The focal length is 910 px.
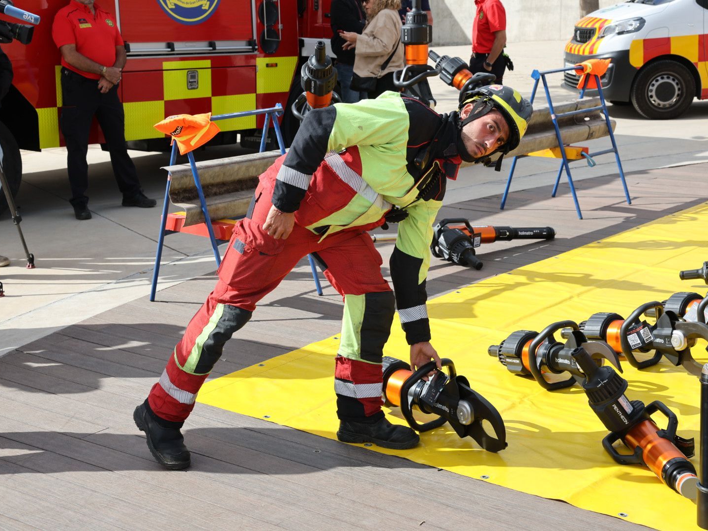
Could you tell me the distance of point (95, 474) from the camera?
3.34 metres

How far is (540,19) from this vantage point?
82.5ft

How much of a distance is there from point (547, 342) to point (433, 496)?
108 centimetres

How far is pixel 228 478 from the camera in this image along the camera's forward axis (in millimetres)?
3327

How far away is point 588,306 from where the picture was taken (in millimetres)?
5364

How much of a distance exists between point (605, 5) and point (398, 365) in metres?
21.4

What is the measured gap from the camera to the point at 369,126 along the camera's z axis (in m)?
3.15

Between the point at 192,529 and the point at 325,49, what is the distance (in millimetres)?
2842

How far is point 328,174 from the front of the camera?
3288 millimetres

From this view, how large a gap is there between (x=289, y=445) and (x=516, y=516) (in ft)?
3.19

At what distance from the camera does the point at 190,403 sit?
3380mm

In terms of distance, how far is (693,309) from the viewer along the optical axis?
14.7ft

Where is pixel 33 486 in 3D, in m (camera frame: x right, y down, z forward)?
(-1.16, 0.79, 3.25)

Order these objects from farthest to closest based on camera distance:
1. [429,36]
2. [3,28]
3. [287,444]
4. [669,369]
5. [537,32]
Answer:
[537,32] → [429,36] → [3,28] → [669,369] → [287,444]

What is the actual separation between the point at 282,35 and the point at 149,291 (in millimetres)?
4352

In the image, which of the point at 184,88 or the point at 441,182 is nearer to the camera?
the point at 441,182

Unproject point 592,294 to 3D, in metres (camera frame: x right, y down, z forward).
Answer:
(1.46, 0.18, 5.58)

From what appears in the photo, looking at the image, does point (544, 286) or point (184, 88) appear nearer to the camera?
point (544, 286)

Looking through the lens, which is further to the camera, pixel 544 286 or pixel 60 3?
pixel 60 3

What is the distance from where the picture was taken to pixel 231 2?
28.4 ft

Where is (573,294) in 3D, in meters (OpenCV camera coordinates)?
(1.35, 0.18, 5.58)

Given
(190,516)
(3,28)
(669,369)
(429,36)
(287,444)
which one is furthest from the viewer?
(429,36)

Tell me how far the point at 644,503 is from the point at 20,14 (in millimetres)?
4257
